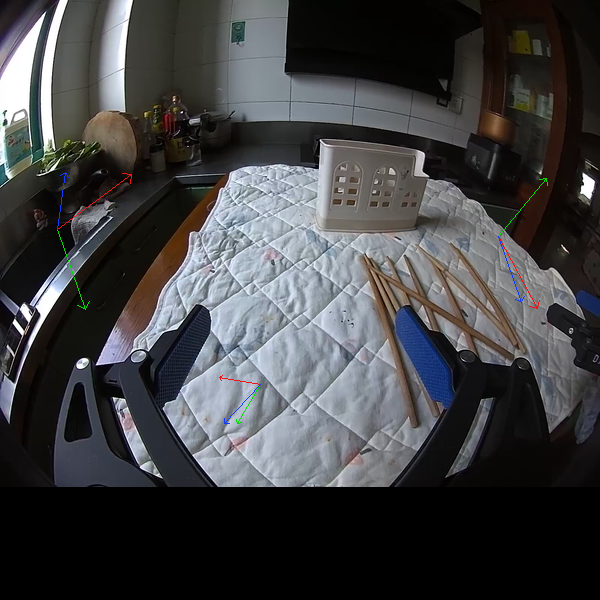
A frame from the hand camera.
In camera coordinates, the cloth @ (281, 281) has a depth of 29.0 centimeters.
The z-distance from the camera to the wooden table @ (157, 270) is 30.5 centimeters.
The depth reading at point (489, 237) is 40.7 centimeters.
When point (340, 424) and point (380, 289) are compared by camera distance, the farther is point (380, 289).
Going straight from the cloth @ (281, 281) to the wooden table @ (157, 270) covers 19.7 centimeters.
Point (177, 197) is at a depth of 73.5 centimeters.
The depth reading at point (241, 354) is 20.2 centimeters.
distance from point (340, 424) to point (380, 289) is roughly 17.1 centimeters
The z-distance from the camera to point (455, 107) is 98.2 centimeters.
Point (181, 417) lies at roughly 13.7 centimeters from the camera.
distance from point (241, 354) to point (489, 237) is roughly 54.9 centimeters
